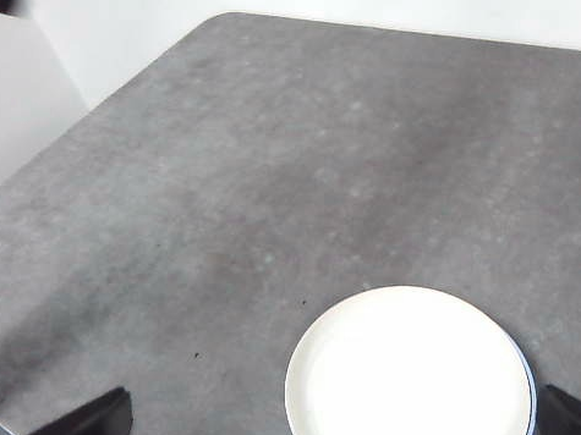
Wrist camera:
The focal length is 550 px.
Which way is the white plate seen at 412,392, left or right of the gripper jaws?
I'm going with right.
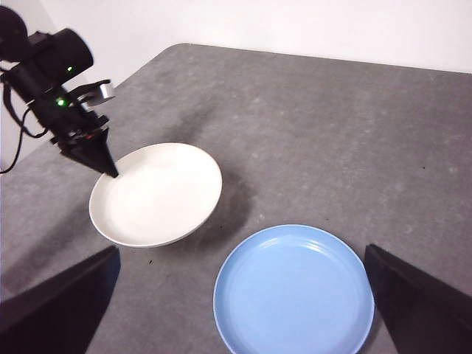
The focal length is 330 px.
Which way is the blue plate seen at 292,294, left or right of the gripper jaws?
I'm going with right.
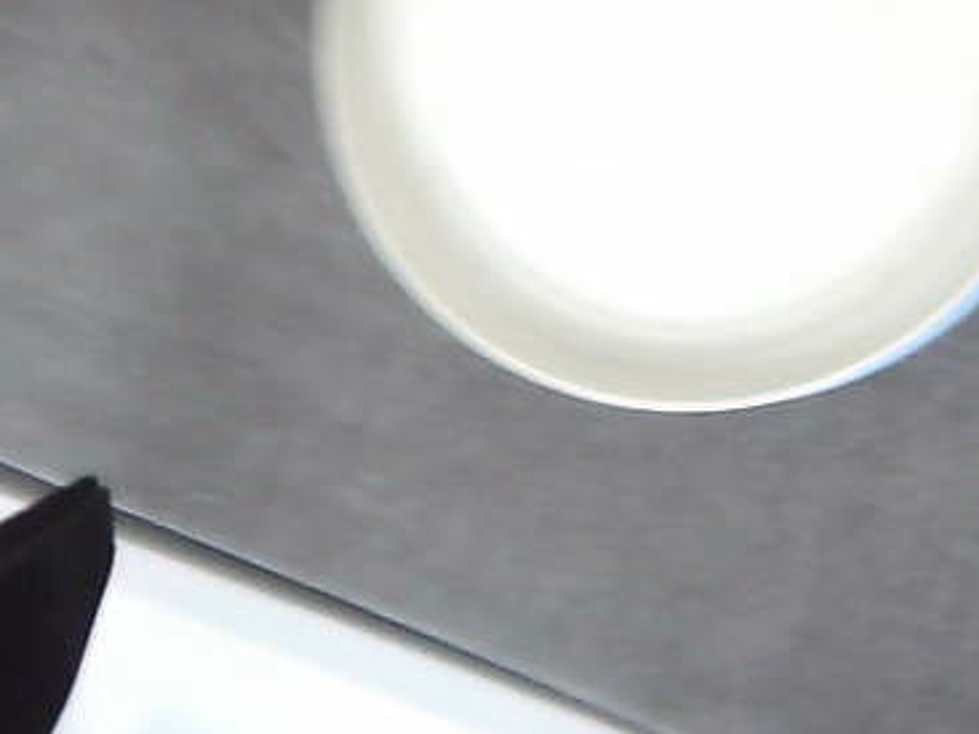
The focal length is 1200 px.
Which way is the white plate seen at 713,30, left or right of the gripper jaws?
I'm going with right.
